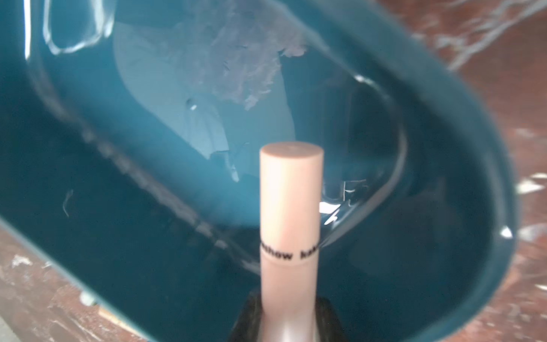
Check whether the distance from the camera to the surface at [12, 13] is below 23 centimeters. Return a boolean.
true
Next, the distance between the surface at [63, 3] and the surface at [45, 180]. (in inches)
3.5
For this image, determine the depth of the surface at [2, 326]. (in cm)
53.1
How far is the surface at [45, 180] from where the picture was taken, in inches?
5.7
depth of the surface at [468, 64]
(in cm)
9.2
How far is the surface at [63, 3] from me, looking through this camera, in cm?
14.0
